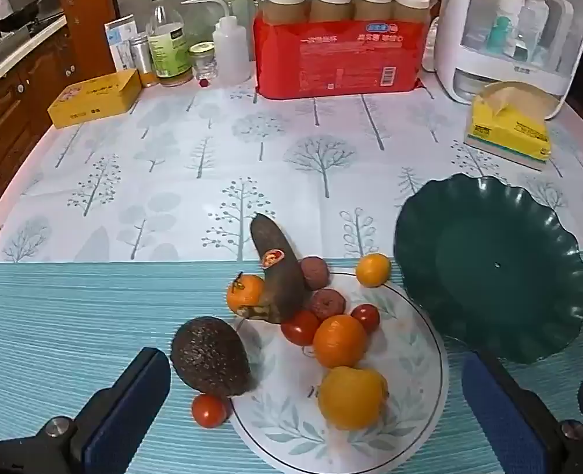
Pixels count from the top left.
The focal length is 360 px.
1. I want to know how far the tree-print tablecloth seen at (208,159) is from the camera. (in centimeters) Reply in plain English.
From the viewpoint of this photo, the tree-print tablecloth seen at (208,159) is 47.7 cm away.
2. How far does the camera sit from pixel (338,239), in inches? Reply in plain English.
The distance between the lens and pixel (338,239) is 15.1 in.
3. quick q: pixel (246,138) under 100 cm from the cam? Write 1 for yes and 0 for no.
1
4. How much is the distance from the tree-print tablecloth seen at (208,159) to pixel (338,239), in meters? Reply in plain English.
Between the tree-print tablecloth seen at (208,159) and pixel (338,239), the distance is 0.219 m.
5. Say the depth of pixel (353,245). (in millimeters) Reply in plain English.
In this image, the depth of pixel (353,245) is roughly 377 mm.
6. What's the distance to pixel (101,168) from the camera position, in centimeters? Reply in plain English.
Pixel (101,168) appears at a camera distance of 48.6 cm.
